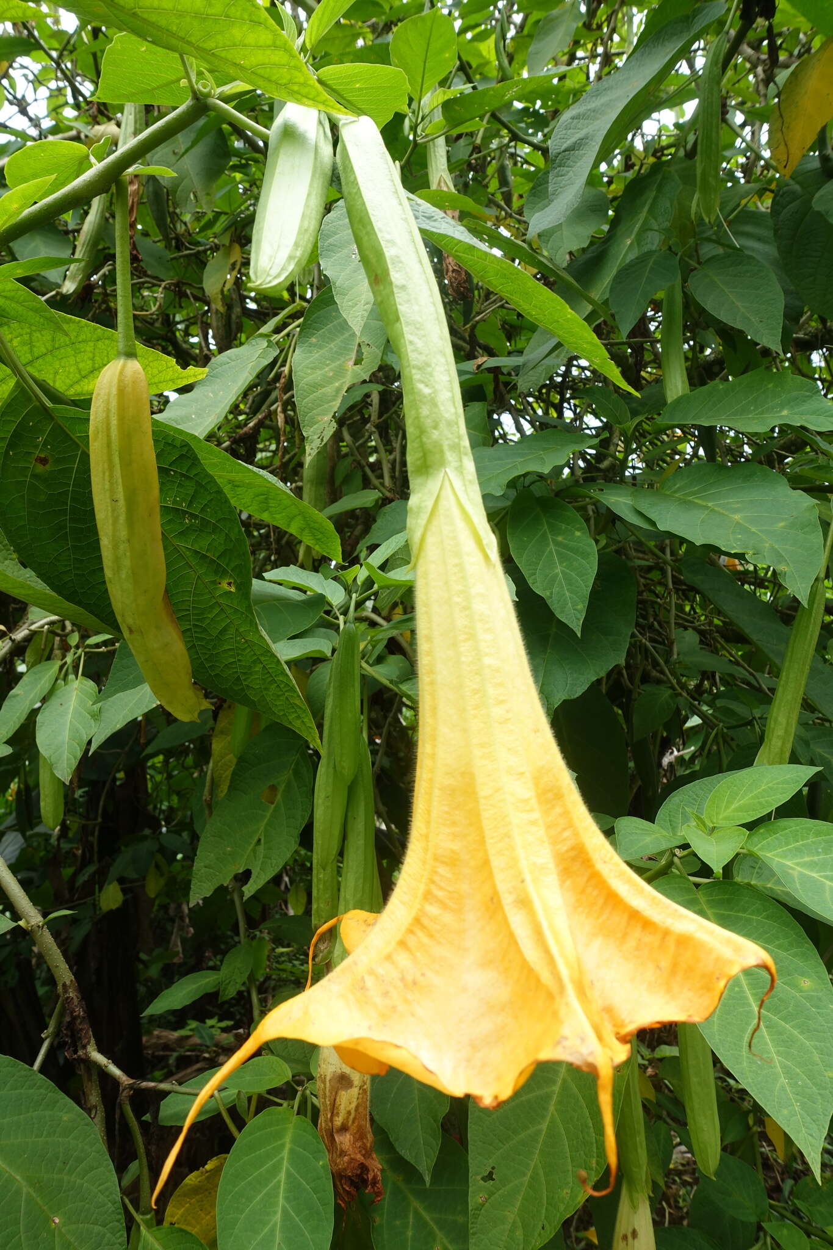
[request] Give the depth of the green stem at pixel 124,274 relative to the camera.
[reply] Looks like 35.7 centimeters.
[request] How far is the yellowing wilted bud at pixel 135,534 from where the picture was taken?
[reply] Roughly 34.1 centimeters from the viewpoint.
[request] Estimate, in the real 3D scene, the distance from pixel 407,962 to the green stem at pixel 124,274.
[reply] Estimated: 23.1 centimeters.
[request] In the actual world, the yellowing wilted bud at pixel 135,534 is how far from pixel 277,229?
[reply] Looks like 10.4 centimeters.
